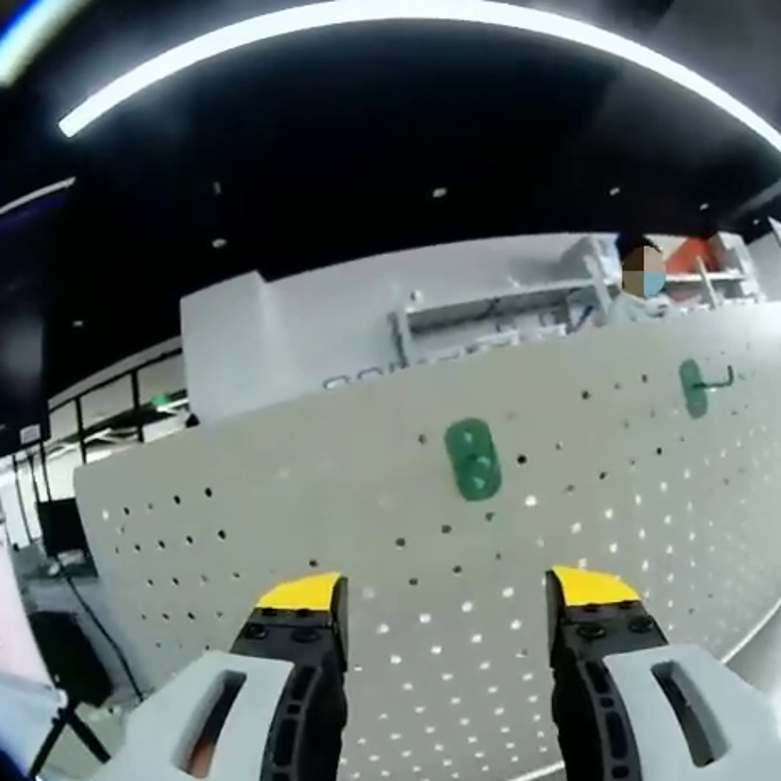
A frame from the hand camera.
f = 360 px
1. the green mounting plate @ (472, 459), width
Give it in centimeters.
2.5
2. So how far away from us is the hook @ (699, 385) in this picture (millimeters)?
220
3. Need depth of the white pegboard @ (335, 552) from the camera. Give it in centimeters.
17.9
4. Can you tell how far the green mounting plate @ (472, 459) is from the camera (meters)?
0.193
